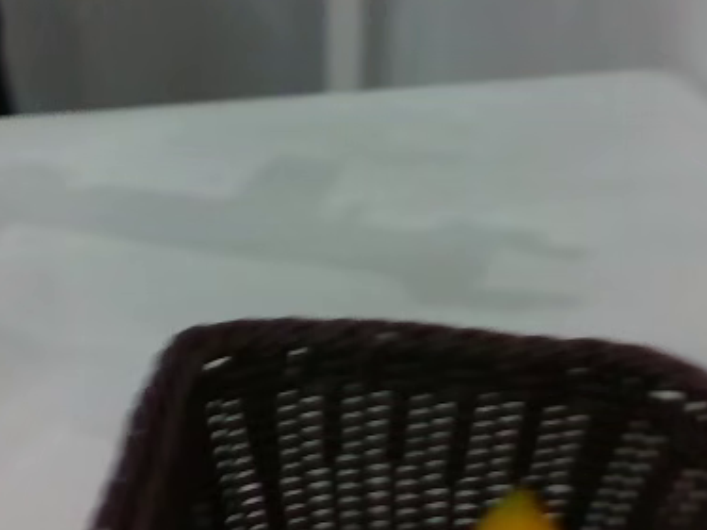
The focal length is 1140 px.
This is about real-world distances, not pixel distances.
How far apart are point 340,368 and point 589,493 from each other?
0.11 meters

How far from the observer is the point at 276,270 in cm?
67.2

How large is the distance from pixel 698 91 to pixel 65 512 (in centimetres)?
63.0

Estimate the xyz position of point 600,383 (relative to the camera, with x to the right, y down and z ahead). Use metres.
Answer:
(0.089, 0.043, 0.415)

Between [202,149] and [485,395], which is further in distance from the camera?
[202,149]

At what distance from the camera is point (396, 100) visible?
883mm

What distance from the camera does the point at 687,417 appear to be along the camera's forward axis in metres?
0.40

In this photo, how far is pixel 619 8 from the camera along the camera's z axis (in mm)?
1025

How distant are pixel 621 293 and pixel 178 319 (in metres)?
0.25

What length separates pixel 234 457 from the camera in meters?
0.44

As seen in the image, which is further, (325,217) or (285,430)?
(325,217)

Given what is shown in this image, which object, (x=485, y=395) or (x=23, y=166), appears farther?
(x=23, y=166)

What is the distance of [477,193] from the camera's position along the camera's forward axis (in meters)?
0.76

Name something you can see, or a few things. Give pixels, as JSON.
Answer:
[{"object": "basket", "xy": [178, 427]}]

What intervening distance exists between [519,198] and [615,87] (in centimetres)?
21.7

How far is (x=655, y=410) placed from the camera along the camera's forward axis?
406 mm

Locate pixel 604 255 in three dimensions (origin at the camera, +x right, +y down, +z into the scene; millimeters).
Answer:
(152, -6, 698)

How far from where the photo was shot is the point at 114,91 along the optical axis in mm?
1825
